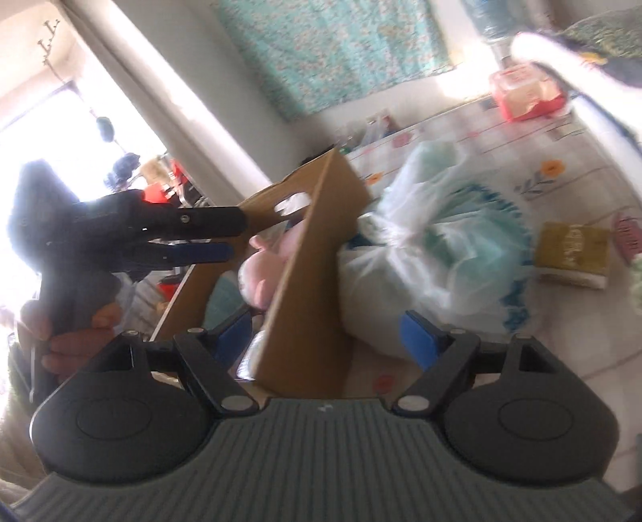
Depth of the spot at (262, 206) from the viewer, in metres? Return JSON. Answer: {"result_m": 0.604}
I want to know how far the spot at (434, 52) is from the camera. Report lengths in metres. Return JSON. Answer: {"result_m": 1.522}
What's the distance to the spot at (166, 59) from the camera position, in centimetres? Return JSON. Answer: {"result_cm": 138.2}
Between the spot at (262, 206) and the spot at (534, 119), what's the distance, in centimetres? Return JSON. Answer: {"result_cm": 55.2}
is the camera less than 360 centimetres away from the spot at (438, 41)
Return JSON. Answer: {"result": true}
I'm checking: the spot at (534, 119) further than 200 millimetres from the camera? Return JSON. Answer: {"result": true}
